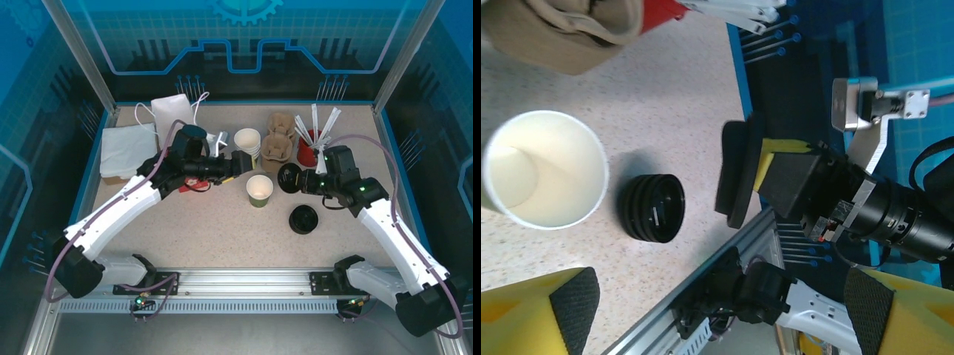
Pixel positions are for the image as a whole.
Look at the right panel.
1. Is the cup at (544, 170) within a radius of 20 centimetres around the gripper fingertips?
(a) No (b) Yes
a
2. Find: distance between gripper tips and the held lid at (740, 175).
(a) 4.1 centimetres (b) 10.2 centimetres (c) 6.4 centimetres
b
